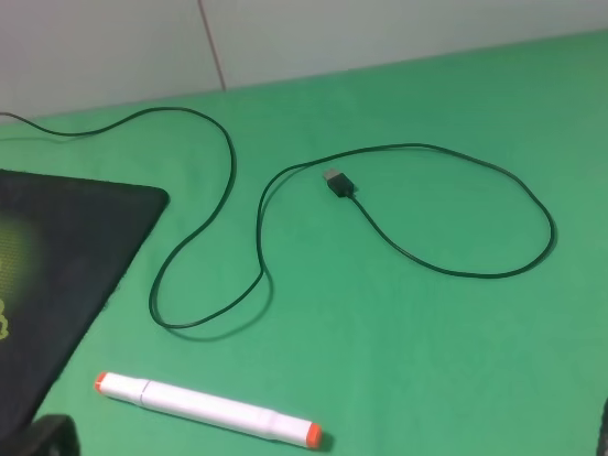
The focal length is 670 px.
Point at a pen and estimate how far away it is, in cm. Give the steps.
Position in the image: (205, 409)
Opposite edges: (205, 423), (212, 395)
Span in the image = √((212 − 205)² + (423 − 395)²) = 29 px
True span ≈ 1.7 cm
Distance from the camera = focal length × true span / span in the image = 670 × 1.7 / 29 = 39.3 cm
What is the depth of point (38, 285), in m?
0.522
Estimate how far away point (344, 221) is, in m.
0.540
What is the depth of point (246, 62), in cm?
68.7
